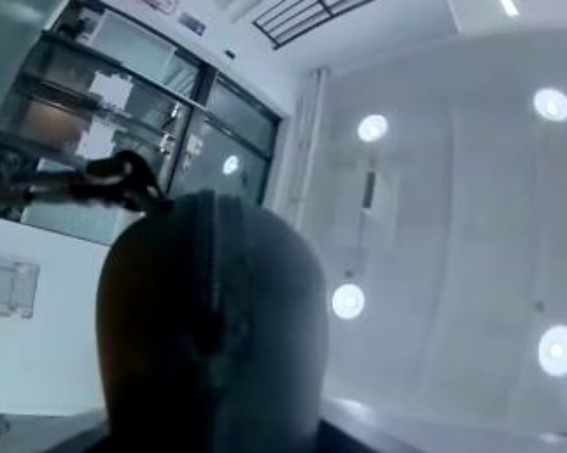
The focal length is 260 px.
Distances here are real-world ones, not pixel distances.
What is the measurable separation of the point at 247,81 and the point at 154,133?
1.957m

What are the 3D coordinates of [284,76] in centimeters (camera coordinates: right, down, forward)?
(11.6, -292.3, 501.3)

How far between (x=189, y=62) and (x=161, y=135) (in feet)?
4.876

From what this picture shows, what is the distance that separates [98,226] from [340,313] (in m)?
3.514

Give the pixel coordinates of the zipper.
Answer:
[207, 340]

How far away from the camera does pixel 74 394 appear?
2.016 meters

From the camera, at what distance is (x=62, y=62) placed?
7.845 ft

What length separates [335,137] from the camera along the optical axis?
17.575 ft

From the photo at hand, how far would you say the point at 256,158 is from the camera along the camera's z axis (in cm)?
491.9

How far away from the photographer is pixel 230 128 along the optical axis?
4.421 metres

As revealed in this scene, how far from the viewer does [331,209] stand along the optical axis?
190.55 inches

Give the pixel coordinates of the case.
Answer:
(212,410)

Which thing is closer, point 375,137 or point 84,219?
point 84,219

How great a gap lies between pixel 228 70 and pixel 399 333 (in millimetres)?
4915

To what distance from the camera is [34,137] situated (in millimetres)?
2154

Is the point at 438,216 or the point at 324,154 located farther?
the point at 324,154

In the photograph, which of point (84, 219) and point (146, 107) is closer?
point (84, 219)

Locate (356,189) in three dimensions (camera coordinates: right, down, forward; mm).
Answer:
(1229, -629, 4622)

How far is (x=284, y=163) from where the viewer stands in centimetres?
486.4
